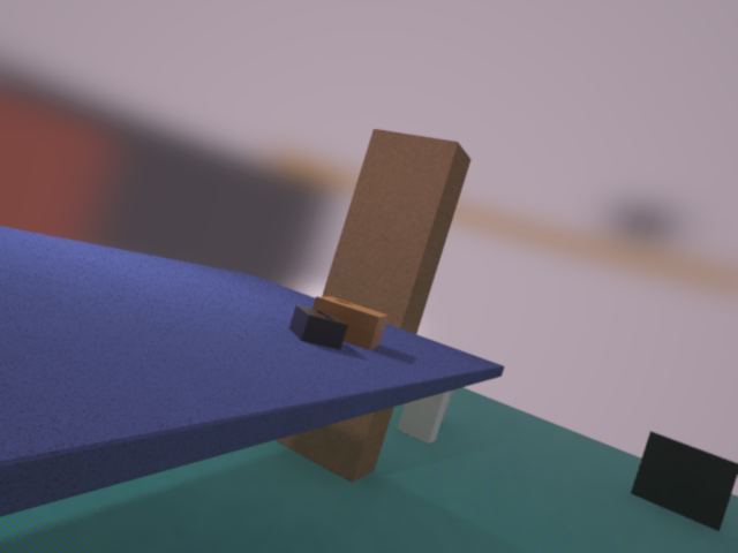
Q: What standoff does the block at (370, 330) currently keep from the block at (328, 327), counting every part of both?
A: approximately 2.0 cm
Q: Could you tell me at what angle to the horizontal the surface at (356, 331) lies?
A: approximately 90°
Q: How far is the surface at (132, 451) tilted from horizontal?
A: approximately 90°
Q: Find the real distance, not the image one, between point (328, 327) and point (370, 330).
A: approximately 11.9 cm
